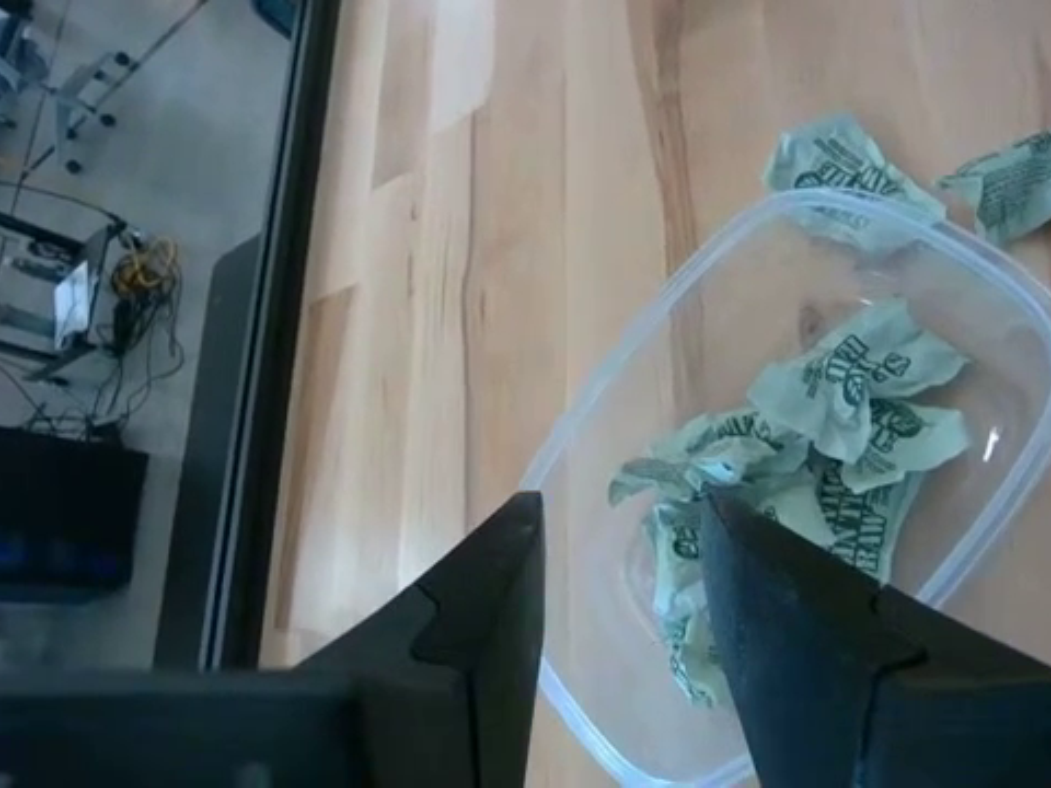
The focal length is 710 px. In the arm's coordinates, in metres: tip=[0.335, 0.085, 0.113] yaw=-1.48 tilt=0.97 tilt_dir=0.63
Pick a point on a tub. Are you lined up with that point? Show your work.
Tub: pixel (1025, 469)
Spot straight below the gripper: (842, 608)
Gap right in the image ≈ 0.049 m
Gap up in the image ≈ 0.028 m
Image right, in the arm's axes = (cos(yaw), sin(yaw)) = (cos(-1.48), sin(-1.48)) = (0.091, -0.996)
Image up, in the arm's axes = (-sin(yaw), cos(yaw)) = (0.996, 0.091)
Move = gap right × image right + gap up × image up = 0.049 × (0.091, -0.996) + 0.028 × (0.996, 0.091) = (0.032, -0.046) m
Goal = tip + move = (0.335, 0.085) + (0.032, -0.046) = (0.367, 0.039) m
Length of the move = √(0.032² + (-0.046)²) = 0.056 m
Lined up (within 0.02 m)? 0.056 ≥ 0.02, so no
